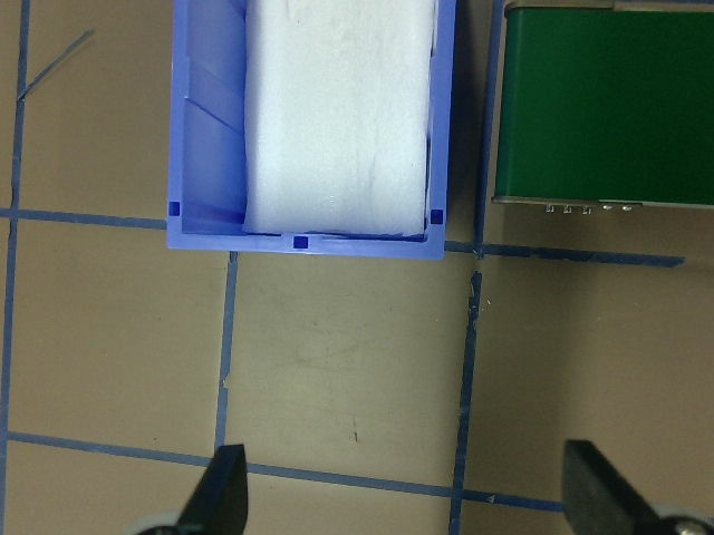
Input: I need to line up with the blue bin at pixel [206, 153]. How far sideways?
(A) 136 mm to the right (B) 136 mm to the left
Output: B
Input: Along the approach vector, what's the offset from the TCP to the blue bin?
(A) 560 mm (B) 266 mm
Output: B
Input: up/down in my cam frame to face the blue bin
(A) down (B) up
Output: B
